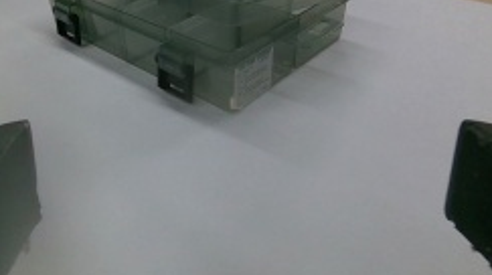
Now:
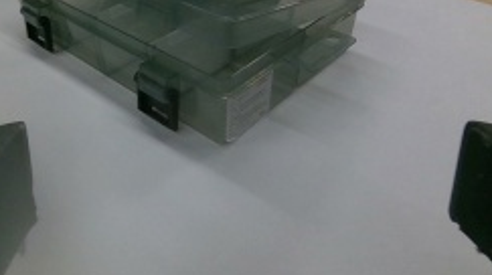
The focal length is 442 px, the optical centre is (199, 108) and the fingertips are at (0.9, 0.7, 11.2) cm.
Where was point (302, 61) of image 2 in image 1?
[299, 41]
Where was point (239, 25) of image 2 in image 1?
[244, 6]
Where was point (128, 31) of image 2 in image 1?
[149, 19]
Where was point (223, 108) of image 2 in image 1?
[231, 78]
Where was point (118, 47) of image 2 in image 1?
[140, 34]
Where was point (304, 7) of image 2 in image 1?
out of view
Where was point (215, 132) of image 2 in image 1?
[225, 101]
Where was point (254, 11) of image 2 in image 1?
out of view
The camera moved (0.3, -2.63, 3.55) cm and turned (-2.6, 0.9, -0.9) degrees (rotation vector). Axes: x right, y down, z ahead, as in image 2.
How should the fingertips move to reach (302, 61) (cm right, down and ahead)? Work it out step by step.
Match in image 1: (299, 41)
Lens distortion: small
With the camera's turn undone = (299, 41) rotated by (2.6, -0.9, 0.9) degrees = (294, 22)
Disparity in y = 22 − 61 = -39 px
Pixels from centre = 22 − 108 = -86 px
Depth = (focal length × move down − pixels from centre × move ahead) ÷ disparity = (442 × (-2.63) − (-86) × 3.55) ÷ (-39) = (-1162.46 − (-305.3)) ÷ (-39) = -857.16 ÷ (-39) = 22.0 cm
Right of the camera = (x − centre x) × depth ÷ focal length = (302 − 199) × 22.0 ÷ 442 = 5.1 cm
Down from the camera = (y − centre y) × depth ÷ focal length = (61 − 108) × 22.0 ÷ 442 = -2.3 cm
From the fingertips = (right, down, depth) − fingertips = (5.1, -2.3, 22.0) − (0.9, 0.7, 11.2) = (4.2, -3.0, 10.8) cm
Would the fingertips close on that exact spot? no
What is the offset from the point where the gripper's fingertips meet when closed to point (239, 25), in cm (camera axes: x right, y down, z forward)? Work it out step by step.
Match in image 1: (244, 6)
Lens distortion: small
With the camera's turn undone = (244, 6) rotated by (2.6, -0.9, 0.9) degrees = (239, -15)
Disparity in y = -15 − 25 = -40 px
Pixels from centre = -15 − 108 = -123 px
Depth = (focal length × move down − pixels from centre × move ahead) ÷ disparity = (442 × (-2.63) − (-123) × 3.55) ÷ (-40) = (-1162.46 − (-436.65)) ÷ (-40) = -725.81 ÷ (-40) = 18.1 cm
Right of the camera = (x − centre x) × depth ÷ focal length = (239 − 199) × 18.1 ÷ 442 = 1.6 cm
Down from the camera = (y − centre y) × depth ÷ focal length = (25 − 108) × 18.1 ÷ 442 = -3.4 cm
From the fingertips = (right, down, depth) − fingertips = (1.6, -3.4, 18.1) − (0.9, 0.7, 11.2) = (0.7, -4.1, 6.9) cm
Would the fingertips close on that exact spot? no
